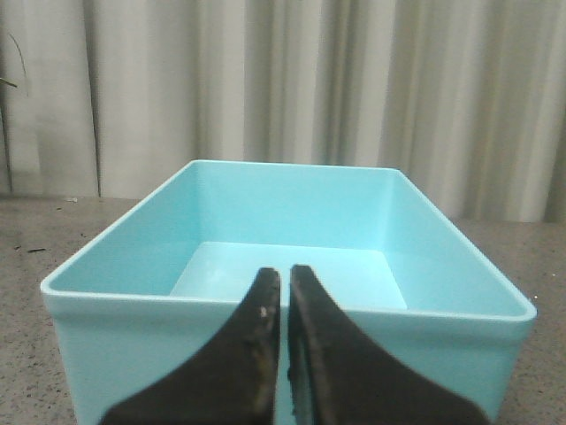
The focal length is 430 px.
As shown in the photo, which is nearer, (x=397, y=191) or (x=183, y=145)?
(x=397, y=191)

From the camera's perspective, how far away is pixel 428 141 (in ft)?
2.212

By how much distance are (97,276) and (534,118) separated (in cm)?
62.7

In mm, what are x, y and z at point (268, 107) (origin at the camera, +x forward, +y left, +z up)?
(675, 24, 135)

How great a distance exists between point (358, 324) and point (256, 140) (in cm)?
49.3

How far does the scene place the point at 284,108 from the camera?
0.675 metres

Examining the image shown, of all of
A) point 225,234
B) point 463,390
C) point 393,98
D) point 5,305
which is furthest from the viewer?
point 393,98

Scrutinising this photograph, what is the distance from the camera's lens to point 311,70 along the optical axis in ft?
2.070

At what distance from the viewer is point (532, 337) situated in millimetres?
366

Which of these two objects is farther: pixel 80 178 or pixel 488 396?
pixel 80 178

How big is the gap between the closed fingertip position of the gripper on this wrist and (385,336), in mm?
106

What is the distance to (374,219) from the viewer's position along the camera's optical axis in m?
0.505

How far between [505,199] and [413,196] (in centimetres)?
35.9

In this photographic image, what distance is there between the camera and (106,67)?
0.637 m

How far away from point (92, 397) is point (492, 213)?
0.641 m

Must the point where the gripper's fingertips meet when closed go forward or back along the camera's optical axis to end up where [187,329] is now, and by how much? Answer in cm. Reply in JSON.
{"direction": "forward", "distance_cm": 9.4}

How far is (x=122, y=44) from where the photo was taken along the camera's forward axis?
623mm

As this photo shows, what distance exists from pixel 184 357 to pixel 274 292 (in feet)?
0.468

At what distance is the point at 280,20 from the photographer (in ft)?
2.130

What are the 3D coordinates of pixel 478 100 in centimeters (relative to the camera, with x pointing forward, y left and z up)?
(63.4, -28.1, 13.6)

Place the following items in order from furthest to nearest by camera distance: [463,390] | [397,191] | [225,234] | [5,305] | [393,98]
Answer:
[393,98]
[225,234]
[397,191]
[5,305]
[463,390]

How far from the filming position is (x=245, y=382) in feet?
0.198

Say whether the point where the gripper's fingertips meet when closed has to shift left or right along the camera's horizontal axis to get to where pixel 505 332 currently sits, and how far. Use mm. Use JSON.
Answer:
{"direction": "right", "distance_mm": 102}

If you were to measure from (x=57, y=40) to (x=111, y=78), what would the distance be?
3.33 inches

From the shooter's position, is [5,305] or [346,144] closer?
[5,305]

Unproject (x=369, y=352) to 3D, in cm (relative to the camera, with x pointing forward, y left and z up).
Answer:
(7.0, -1.4, -2.5)

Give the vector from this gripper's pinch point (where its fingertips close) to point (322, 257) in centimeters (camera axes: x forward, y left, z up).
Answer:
(37.4, -4.4, -3.7)
